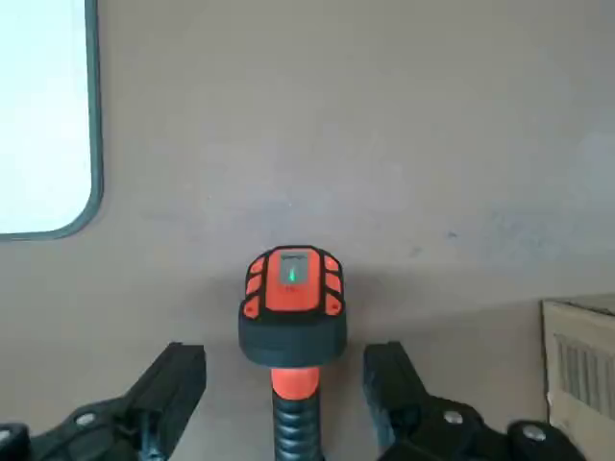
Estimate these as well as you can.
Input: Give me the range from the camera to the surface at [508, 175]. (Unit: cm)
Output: 30.9 centimetres.
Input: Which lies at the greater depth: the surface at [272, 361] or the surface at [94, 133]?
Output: The surface at [94, 133].
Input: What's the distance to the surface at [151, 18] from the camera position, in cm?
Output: 30.8 centimetres.
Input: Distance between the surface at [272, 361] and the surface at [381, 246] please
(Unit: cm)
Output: 13.9 centimetres.
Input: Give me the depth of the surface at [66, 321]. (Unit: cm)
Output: 30.6 centimetres.
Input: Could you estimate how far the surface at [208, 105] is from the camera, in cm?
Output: 30.8 centimetres.
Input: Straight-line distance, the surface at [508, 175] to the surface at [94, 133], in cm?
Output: 34.7 centimetres.
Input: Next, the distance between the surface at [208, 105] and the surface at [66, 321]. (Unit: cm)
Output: 21.5 centimetres.
